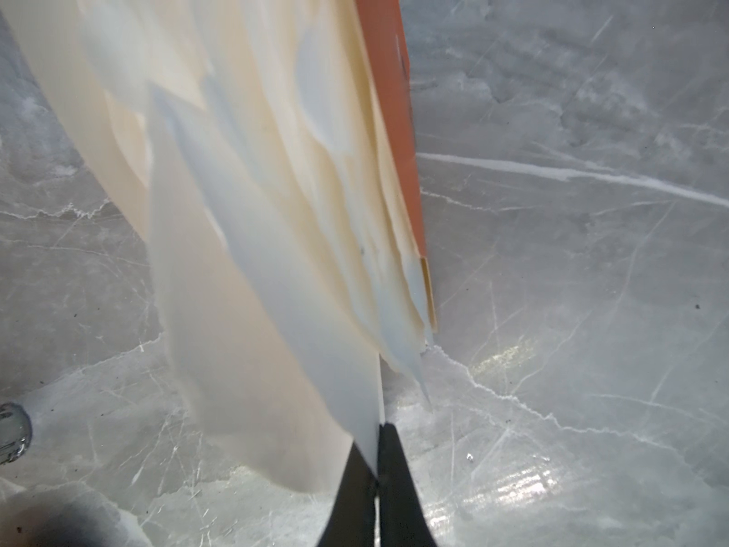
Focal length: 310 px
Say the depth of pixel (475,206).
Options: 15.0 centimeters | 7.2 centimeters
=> 15.0 centimeters
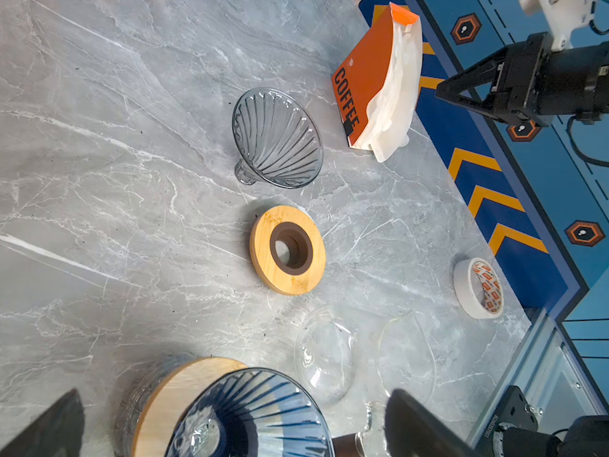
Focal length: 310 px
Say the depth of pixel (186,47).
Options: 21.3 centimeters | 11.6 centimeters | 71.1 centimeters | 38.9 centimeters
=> 38.9 centimeters
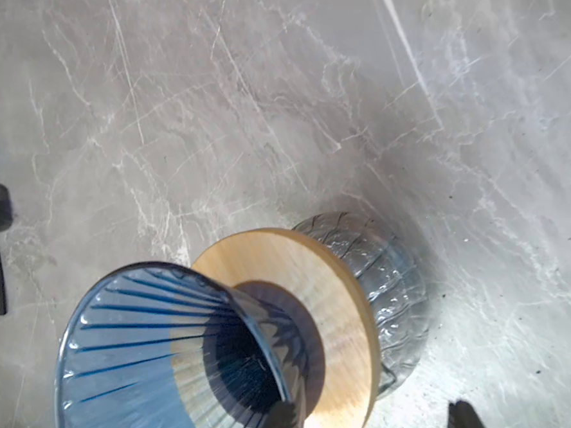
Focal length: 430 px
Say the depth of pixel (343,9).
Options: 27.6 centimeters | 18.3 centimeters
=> 27.6 centimeters
